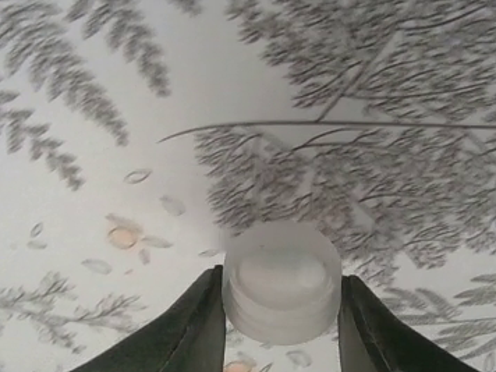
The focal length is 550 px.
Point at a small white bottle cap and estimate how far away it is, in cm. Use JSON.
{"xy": [282, 277], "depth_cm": 14.1}
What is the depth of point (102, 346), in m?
0.182
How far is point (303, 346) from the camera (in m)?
0.179
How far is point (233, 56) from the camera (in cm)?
12.6
